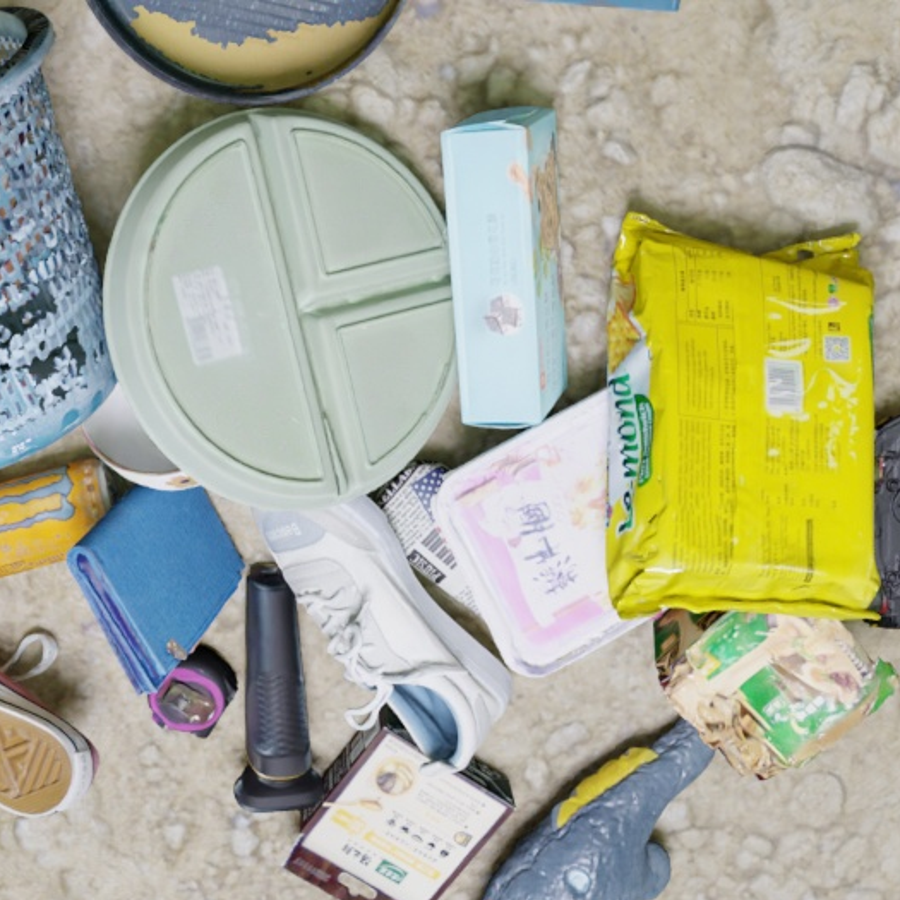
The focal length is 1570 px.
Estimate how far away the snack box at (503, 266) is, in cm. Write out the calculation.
Opposite edges: (497, 110), (511, 428)
True size ≈ 18.6 cm
Size in pixels = √((511 - 497)² + (428 - 110)²) = 318 px
Distance = focal length × true size / size in pixels = 1570 × 18.6 / 318 = 91.8 cm
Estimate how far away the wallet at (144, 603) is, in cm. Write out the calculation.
Opposite edges: (117, 500), (196, 646)
True size ≈ 10.2 cm
Size in pixels = √((196 - 117)² + (646 - 500)²) = 166 px
Distance = focal length × true size / size in pixels = 1570 × 10.2 / 166 = 96.5 cm
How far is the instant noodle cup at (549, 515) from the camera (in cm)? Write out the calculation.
Opposite edges: (514, 436), (615, 640)
True size ≈ 14.0 cm
Size in pixels = √((615 - 514)² + (640 - 436)²) = 228 px
Distance = focal length × true size / size in pixels = 1570 × 14.0 / 228 = 96.4 cm
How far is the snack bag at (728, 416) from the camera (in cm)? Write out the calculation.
Opposite edges: (639, 212), (639, 617)
True size ≈ 23.5 cm
Size in pixels = 617 - 212 = 405 px
Distance = focal length × true size / size in pixels = 1570 × 23.5 / 405 = 91.1 cm
